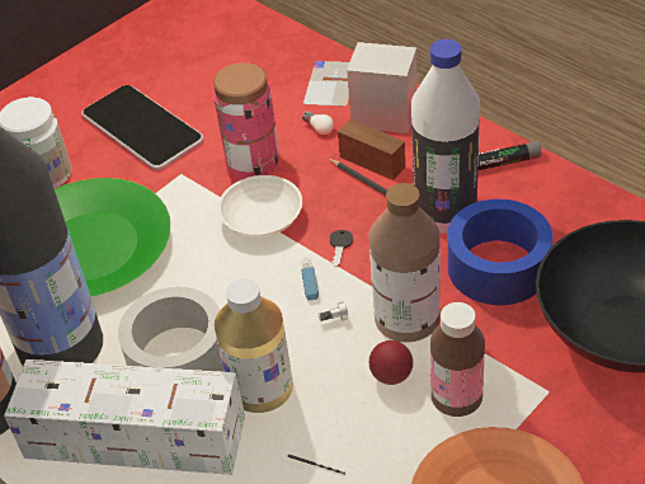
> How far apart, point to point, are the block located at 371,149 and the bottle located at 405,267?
About 27 cm
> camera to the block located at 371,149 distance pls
About 130 cm
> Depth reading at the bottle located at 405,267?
About 107 cm
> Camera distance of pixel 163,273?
About 124 cm
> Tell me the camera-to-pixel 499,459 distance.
About 104 cm
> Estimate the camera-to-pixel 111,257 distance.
About 125 cm
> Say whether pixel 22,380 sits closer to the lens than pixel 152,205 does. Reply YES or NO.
YES
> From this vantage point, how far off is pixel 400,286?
About 109 cm
